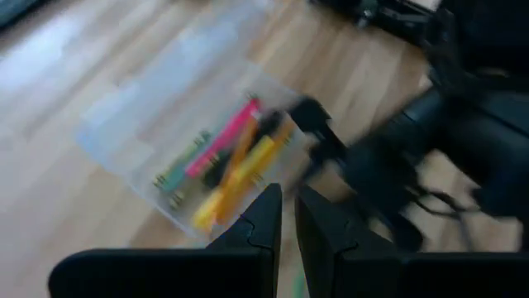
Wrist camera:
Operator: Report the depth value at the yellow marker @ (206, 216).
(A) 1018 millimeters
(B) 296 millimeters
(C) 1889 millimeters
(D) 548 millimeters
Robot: B
